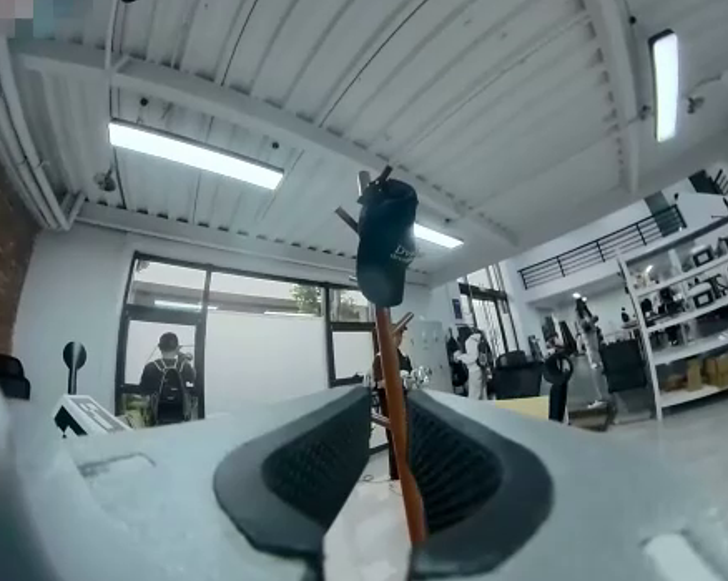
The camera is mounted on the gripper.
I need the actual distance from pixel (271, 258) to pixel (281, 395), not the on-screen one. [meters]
About 1.728 m, straight-line.
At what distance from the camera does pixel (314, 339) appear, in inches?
It's about 137.5 in away.
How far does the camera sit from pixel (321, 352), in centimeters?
I'd say 349.0 cm.
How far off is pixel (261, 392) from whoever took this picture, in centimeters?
Somewhere near 291.1 cm.
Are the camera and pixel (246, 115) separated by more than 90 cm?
yes
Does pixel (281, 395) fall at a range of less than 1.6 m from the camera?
no
